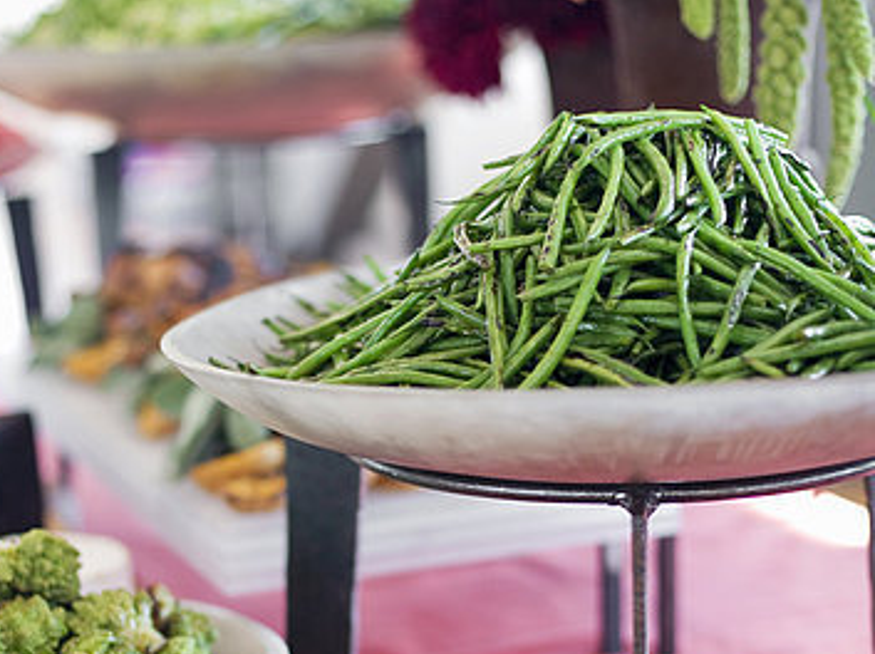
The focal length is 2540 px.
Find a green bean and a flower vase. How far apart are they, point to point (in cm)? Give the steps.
Green bean: pixel (685, 298), depth ≈ 125.9 cm
Flower vase: pixel (665, 45), depth ≈ 174.2 cm
Difference across the image ≈ 21.3 cm
Depth difference = 174.2 − 125.9 = 48.3 cm
Total distance = √(difference across the image² + depth difference²) = √(21.3² + 48.3²) = 52.8 cm
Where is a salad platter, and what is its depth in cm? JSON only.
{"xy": [214, 85], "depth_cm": 247.7}
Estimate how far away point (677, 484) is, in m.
1.226
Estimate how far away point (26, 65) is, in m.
2.484
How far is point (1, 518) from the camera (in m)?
1.951
